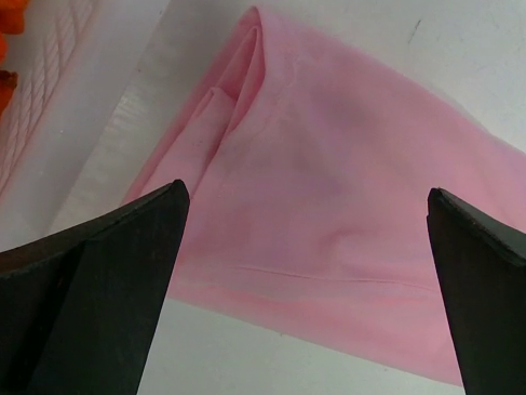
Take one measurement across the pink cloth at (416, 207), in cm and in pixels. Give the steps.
Physical size ≈ 19.1 cm
Endpoints: (332, 346), (469, 121)
Size in pixels = √((469 - 332)² + (346 - 121)²) = 263 px
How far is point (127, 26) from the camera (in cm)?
10.3
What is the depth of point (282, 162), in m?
0.25
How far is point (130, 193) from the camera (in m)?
0.23
